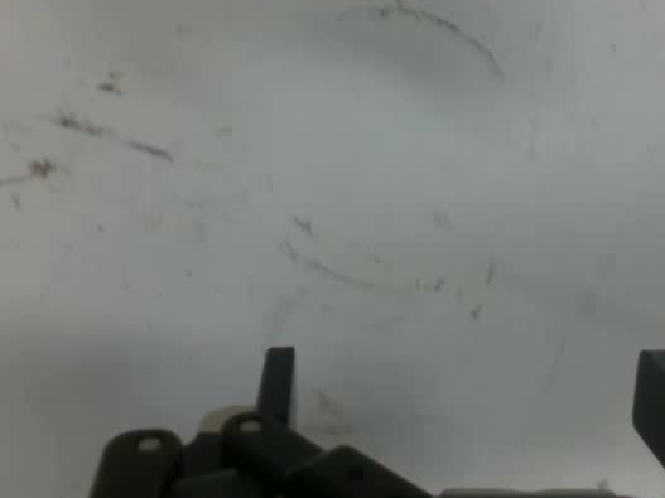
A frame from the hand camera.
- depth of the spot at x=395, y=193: 28.6 cm
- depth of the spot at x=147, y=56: 27.7 cm
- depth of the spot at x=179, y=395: 31.0 cm
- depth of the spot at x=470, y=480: 31.4 cm
